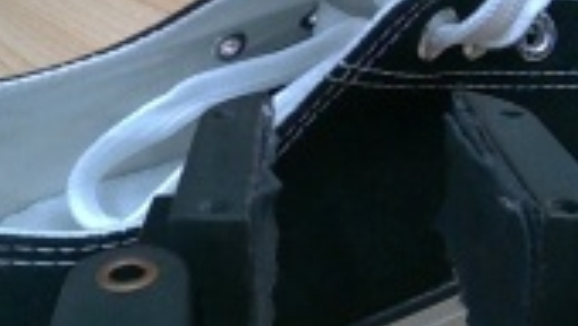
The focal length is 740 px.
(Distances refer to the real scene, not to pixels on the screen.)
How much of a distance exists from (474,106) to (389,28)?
0.018 m

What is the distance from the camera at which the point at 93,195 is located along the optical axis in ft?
0.507

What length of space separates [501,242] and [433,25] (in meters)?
0.050

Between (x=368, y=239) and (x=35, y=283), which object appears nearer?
(x=35, y=283)

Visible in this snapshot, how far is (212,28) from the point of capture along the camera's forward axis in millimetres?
148

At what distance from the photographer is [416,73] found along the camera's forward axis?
125 mm

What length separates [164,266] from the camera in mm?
73

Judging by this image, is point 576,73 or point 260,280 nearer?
point 260,280

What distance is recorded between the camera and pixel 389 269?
137mm

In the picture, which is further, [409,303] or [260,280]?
[409,303]

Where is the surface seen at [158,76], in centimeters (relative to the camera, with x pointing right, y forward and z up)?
(-2.7, 15.2, 1.8)

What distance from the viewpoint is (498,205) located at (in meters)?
0.080

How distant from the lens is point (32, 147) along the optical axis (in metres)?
0.150

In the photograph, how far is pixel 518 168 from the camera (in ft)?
0.264

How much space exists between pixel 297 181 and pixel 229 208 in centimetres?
5.1

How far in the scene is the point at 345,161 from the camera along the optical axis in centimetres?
12.8

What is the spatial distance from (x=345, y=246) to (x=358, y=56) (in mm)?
36

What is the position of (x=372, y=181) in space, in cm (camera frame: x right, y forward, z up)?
(1.5, 13.1, -0.3)

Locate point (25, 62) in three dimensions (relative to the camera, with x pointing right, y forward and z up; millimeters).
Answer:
(-87, 244, 33)

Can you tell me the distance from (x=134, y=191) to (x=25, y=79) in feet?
0.110
